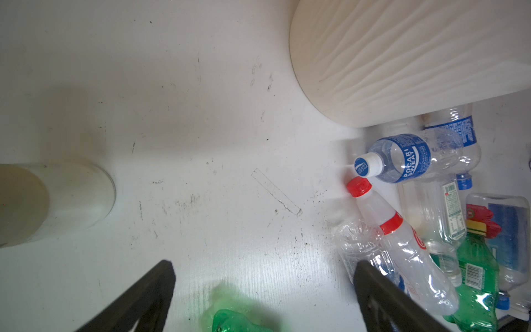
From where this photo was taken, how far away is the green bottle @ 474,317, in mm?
279 millimetres

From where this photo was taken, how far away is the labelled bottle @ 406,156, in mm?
239 millimetres

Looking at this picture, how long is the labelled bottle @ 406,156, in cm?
16.3 centimetres

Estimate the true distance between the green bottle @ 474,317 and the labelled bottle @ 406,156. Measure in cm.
26.5 centimetres

